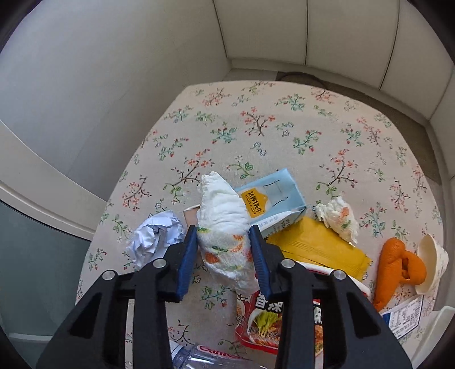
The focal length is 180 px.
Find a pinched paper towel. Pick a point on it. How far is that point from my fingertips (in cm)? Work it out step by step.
Where the fingertips would meet: at (225, 236), depth ≈ 12.9 cm
Pinched paper towel: at (225, 227), depth ≈ 11.4 cm
Forward = object depth − fingertip depth = 11.4 − 12.9 = -1.5 cm
Right of the fingertips ≈ 0.0 cm
Down from the fingertips ≈ -1.0 cm
Straight-line distance = √(forward² + right² + down²) = √((-1.5)² + 0.0² + (-1.0)²) = 1.8 cm
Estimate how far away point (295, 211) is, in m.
0.15
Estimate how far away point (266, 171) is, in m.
0.21
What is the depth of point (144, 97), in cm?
40.2
